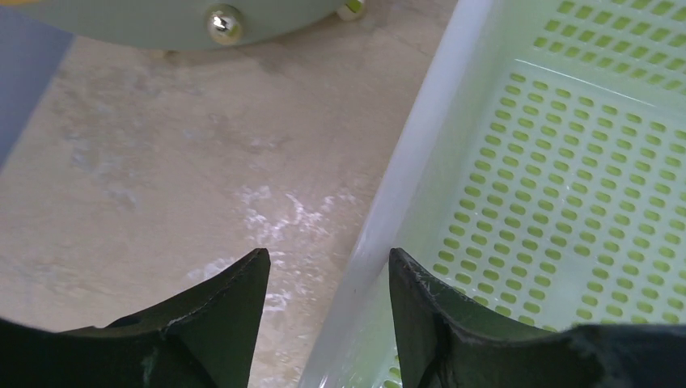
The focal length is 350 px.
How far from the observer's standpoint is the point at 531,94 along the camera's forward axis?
0.237 m

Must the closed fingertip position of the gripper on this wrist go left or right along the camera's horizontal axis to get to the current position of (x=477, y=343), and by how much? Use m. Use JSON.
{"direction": "right", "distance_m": 0.027}

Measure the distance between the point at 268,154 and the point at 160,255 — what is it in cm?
11.4

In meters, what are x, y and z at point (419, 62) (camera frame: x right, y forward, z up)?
(0.052, 0.254, 0.099)

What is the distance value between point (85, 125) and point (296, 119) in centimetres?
17.7

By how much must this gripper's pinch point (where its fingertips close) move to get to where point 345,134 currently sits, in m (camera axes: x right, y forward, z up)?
(0.006, 0.107, 0.070)

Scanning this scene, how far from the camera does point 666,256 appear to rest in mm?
221

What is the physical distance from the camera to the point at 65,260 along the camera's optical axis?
0.902 ft

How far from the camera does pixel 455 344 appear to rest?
0.063 m

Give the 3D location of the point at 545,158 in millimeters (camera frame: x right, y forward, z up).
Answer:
(133, 233, 27)

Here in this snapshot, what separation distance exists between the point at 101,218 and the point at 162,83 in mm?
118

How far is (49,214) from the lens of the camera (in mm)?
279

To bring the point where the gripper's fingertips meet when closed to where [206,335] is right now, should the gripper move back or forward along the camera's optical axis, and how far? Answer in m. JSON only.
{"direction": "back", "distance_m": 0.070}

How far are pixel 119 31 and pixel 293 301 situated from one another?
0.212 metres

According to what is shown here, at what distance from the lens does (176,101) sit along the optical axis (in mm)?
273

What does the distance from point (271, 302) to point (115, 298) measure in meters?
0.126

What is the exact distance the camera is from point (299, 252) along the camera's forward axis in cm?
25.4

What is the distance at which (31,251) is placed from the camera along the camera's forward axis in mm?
279

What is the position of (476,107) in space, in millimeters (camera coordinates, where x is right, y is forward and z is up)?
(83, 223, 58)

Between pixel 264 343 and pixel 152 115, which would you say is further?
pixel 152 115

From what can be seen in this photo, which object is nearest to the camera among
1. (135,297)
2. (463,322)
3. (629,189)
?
(463,322)

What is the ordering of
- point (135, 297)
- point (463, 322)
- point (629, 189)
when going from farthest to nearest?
1. point (135, 297)
2. point (629, 189)
3. point (463, 322)

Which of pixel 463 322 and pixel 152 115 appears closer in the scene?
pixel 463 322

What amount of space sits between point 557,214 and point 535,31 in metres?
0.121

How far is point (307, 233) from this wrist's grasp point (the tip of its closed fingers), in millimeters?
108

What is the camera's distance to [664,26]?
0.624ft

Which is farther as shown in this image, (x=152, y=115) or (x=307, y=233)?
(x=152, y=115)
